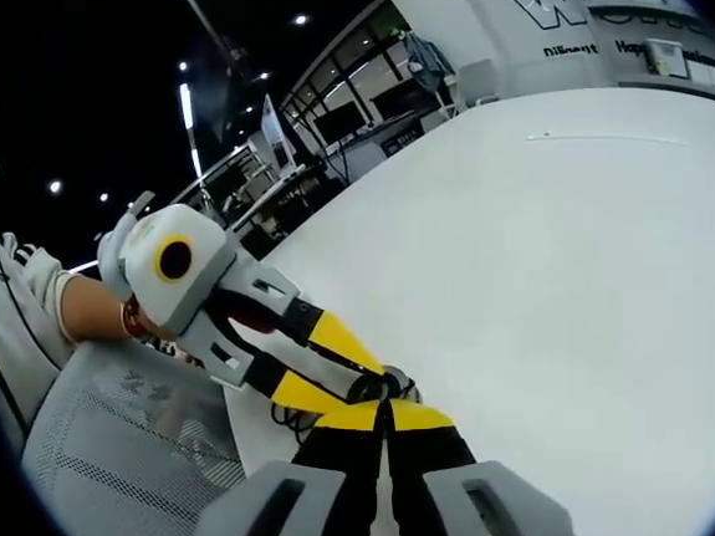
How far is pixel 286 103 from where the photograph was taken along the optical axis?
4349 mm

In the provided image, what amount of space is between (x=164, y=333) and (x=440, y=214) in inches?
11.66

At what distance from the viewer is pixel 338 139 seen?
2.508m

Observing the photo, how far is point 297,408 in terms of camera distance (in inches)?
5.01

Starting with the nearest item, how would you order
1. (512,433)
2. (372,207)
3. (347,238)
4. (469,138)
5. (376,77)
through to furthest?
1. (512,433)
2. (347,238)
3. (372,207)
4. (469,138)
5. (376,77)

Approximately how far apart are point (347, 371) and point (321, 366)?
0.100 ft

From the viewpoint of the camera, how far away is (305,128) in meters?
4.342

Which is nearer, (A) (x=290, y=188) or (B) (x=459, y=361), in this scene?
(B) (x=459, y=361)

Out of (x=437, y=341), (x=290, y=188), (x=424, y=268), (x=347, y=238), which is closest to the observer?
(x=437, y=341)

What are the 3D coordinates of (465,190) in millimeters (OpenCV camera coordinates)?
(137, -100, 308)

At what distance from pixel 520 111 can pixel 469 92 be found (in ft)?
5.681

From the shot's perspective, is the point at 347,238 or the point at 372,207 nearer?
the point at 347,238

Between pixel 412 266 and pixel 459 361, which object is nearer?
pixel 459 361

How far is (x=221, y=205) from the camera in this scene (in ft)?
11.725

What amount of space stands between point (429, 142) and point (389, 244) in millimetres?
494

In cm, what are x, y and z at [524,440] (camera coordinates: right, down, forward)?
(7.6, 8.0, 8.4)

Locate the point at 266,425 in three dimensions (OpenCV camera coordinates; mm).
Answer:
(-78, 130, 182)

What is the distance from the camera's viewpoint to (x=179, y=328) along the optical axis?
142 mm

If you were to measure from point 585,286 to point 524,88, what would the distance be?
127.0cm

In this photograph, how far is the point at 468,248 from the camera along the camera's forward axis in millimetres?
220

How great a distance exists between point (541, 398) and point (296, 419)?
164 mm

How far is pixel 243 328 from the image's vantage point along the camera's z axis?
357 mm

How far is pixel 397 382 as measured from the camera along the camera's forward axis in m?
0.133
